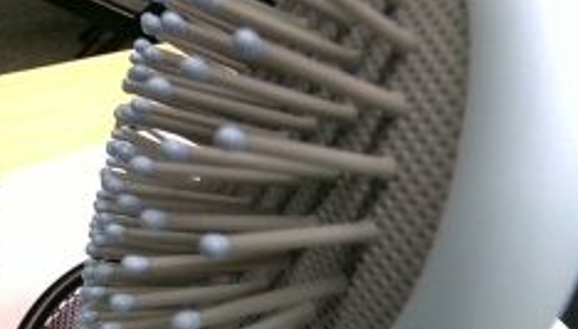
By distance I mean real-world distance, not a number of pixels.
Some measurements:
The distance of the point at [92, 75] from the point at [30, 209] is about 0.143 m.
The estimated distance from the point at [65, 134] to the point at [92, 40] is 1.049 m.
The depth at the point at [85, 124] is 0.341 m.
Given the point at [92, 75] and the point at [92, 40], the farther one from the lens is the point at [92, 40].
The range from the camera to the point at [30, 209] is 0.264 m.
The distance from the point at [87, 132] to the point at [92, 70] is 0.063 m.
